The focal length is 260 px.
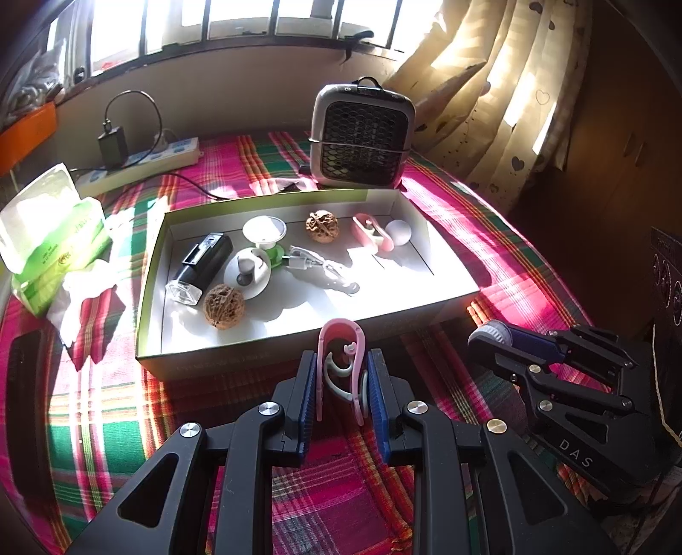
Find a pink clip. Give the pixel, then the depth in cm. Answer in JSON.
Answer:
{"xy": [341, 342], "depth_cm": 12.3}

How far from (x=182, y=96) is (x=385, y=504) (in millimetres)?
664

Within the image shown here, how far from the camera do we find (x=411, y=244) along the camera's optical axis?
0.26 metres

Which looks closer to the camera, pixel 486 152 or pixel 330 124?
pixel 330 124

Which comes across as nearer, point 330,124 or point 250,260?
point 250,260

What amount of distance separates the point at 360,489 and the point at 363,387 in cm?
7.2

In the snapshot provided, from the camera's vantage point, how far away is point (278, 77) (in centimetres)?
40.3

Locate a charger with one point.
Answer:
(112, 148)

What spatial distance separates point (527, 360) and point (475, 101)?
24.97 inches

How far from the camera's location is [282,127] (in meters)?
0.48

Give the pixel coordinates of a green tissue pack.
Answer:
[51,239]

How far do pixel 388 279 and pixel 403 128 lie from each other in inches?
6.95

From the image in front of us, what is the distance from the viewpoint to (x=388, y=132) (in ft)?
0.83

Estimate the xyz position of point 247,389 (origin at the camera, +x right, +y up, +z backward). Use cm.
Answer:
(-5.9, -6.2, -14.9)

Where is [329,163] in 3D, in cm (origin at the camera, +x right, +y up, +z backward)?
(-1.3, 14.8, -28.1)

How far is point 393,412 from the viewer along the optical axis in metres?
0.08

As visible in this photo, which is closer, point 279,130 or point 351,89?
point 351,89

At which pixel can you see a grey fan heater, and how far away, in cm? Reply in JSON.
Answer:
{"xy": [362, 137], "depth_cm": 25.6}

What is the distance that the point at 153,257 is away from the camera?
0.16 m

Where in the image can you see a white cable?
(316, 265)

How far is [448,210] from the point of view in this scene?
1.084 feet

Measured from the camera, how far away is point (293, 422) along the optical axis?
0.238ft

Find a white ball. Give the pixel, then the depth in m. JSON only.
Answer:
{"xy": [400, 232], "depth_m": 0.240}
